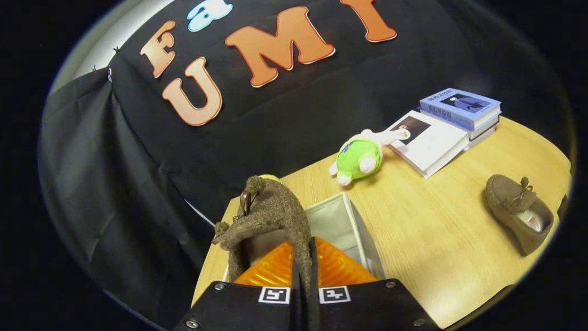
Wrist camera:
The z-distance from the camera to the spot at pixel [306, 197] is 564 mm.
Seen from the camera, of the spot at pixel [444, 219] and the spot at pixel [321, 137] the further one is the spot at pixel [321, 137].
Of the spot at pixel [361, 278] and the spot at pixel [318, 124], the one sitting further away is the spot at pixel [318, 124].
